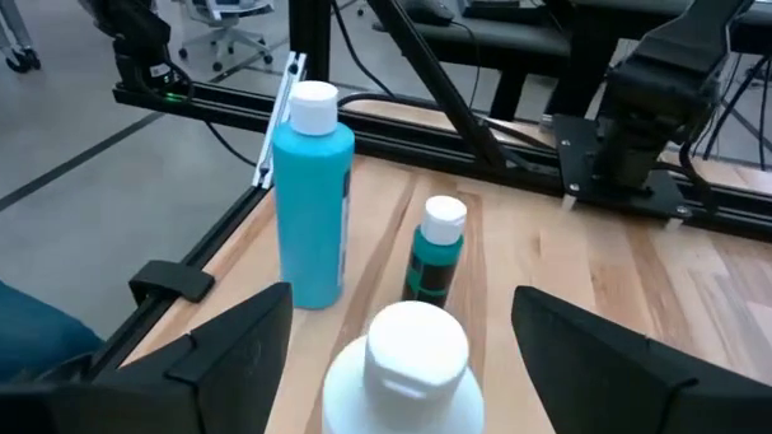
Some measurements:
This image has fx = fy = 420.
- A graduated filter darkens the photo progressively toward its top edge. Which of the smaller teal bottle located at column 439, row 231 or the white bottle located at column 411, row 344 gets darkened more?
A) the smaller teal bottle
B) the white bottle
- A) the smaller teal bottle
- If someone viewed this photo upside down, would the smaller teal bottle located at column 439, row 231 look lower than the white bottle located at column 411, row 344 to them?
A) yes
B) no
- A) yes
